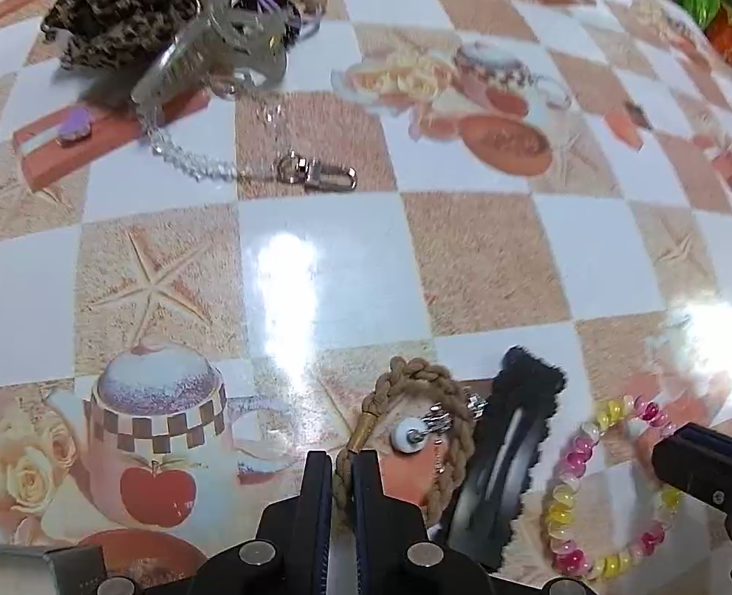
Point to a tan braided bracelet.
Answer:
(416, 403)

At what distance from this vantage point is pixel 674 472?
13.9 centimetres

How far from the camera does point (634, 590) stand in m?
0.141

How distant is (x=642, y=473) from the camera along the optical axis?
0.162 metres

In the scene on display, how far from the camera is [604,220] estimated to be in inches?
8.27

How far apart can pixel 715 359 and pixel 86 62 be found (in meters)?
0.352

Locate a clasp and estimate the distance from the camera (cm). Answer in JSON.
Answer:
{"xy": [325, 174], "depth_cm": 18.7}

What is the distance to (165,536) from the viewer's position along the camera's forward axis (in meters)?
0.124

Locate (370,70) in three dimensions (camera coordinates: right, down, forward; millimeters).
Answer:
(4, -119, 219)

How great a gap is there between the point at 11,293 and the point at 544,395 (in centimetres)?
21.4

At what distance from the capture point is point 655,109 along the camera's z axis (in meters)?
0.272

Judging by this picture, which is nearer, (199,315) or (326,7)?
(199,315)

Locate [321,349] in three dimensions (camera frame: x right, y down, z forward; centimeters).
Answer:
(-1.5, 1.8, 15.8)

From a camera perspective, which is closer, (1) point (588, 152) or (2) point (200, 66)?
(2) point (200, 66)

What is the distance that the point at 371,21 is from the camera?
9.39 inches

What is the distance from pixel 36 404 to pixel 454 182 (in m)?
0.194

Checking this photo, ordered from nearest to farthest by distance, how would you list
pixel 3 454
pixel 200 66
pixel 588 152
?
pixel 3 454 → pixel 200 66 → pixel 588 152

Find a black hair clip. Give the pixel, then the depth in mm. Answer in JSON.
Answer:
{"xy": [512, 440], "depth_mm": 152}

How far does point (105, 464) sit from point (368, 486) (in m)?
0.095

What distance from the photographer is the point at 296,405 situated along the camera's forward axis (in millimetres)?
149
